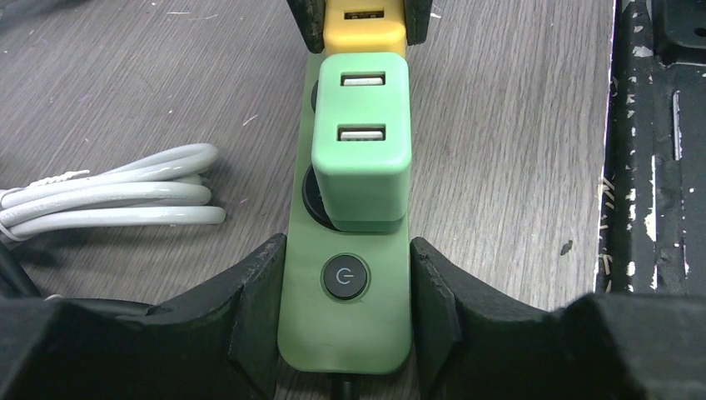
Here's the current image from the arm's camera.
[request] If you could just squeeze the black power button seen at column 344, row 270 through an opening, would the plug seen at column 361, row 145 make it through that same opening?
[reply] no
[request] Cropping slivers off the image's lower edge, which object is lost sooner, the plug or the black power button seen at column 344, row 270?
[reply] the black power button
